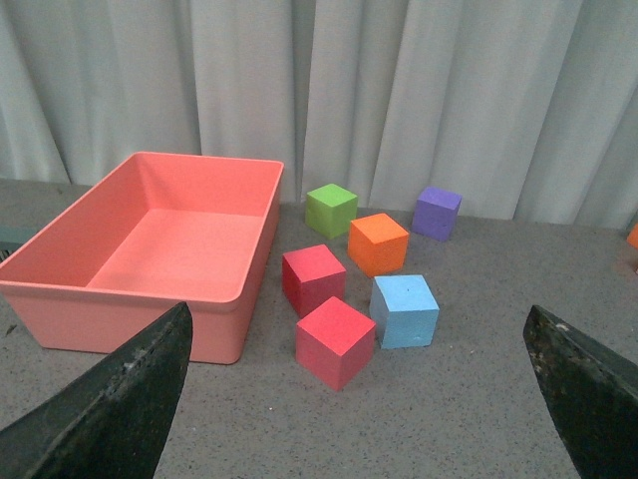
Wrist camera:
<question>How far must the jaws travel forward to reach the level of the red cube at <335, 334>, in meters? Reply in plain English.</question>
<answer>In the gripper's forward direction, the gap from the tips to the red cube at <335, 334> measures 0.219 meters.</answer>
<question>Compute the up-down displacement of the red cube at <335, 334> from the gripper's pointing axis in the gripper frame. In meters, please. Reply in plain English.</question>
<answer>The up/down offset of the red cube at <335, 334> from the tool axis, in the tool frame, is 0.208 meters down.</answer>
